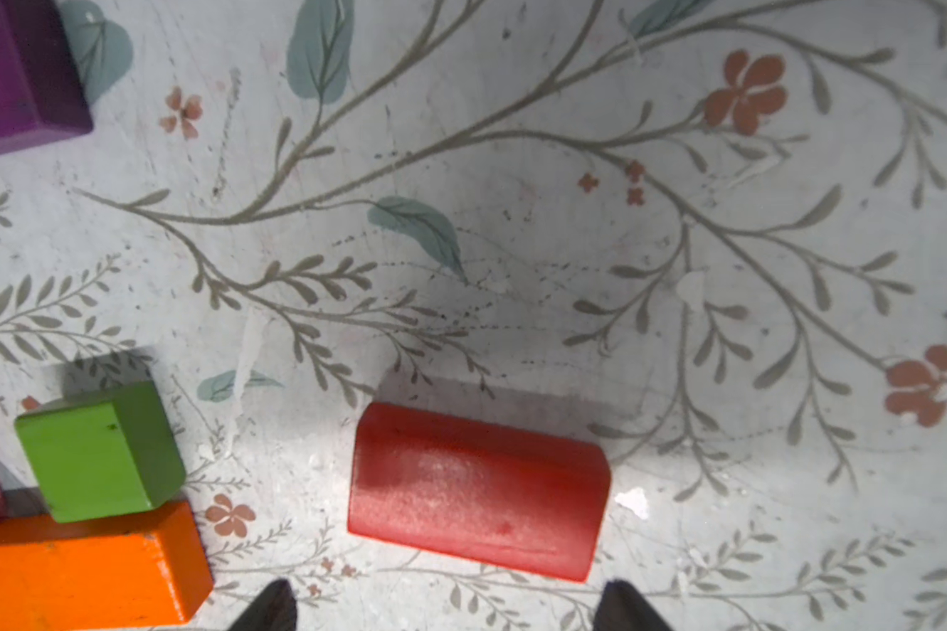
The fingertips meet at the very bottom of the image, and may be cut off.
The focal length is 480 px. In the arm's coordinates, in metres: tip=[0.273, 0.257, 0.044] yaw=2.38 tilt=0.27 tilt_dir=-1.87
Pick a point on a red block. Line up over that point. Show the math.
Red block: pixel (477, 491)
Where the gripper would land: (467, 541)
Gap right in the image ≈ 0.002 m
Gap up in the image ≈ 0.013 m
Image right, in the arm's axes = (cos(yaw), sin(yaw)) = (cos(2.38), sin(2.38)) = (-0.724, 0.690)
Image up, in the arm's axes = (-sin(yaw), cos(yaw)) = (-0.690, -0.724)
Move = gap right × image right + gap up × image up = 0.002 × (-0.724, 0.690) + 0.013 × (-0.690, -0.724) = (-0.010, -0.008) m
Target = tip + move = (0.273, 0.257) + (-0.010, -0.008) = (0.263, 0.249) m
Distance to move = √((-0.010)² + (-0.008)²) = 0.013 m
Lined up before moving (within 0.02 m)? 0.013 < 0.02, so yes
